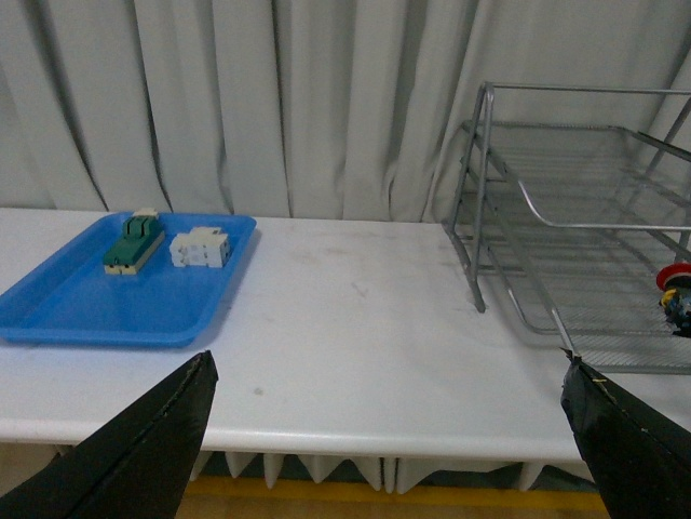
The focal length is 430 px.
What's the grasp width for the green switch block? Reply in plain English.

Probably around 5.4 centimeters.

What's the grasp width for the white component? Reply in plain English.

Probably around 8.6 centimeters.

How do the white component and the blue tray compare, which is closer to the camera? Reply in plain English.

Should be the blue tray.

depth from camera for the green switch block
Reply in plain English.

About 64.4 centimeters from the camera.

